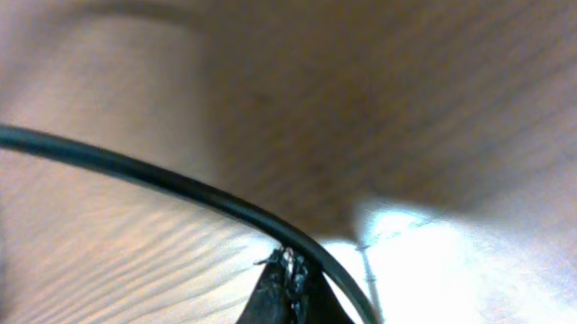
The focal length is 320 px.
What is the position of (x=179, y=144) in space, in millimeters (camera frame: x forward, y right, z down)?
(105, -36, -6)

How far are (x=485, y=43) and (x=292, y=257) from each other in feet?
0.25

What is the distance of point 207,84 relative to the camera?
0.10 meters

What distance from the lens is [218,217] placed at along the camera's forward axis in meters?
0.11

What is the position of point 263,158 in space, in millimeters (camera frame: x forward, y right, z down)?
(101, -8, -1)

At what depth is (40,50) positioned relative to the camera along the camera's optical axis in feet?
0.34

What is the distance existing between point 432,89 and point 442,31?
0.048ft

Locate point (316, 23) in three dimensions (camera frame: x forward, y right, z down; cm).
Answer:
(8.7, 0.8, -3.8)

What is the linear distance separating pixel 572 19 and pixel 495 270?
70 millimetres

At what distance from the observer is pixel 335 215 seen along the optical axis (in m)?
0.10

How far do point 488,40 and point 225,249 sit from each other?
0.10m

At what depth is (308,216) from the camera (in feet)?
0.34

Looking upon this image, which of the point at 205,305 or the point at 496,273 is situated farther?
the point at 205,305

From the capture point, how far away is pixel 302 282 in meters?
0.08

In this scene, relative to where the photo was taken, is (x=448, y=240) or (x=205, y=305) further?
(x=205, y=305)

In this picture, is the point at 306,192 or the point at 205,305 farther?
the point at 205,305

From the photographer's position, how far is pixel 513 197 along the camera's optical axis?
0.09m

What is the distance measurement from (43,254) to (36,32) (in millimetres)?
89

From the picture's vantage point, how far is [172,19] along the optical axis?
9.3 cm

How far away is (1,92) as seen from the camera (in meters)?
0.11
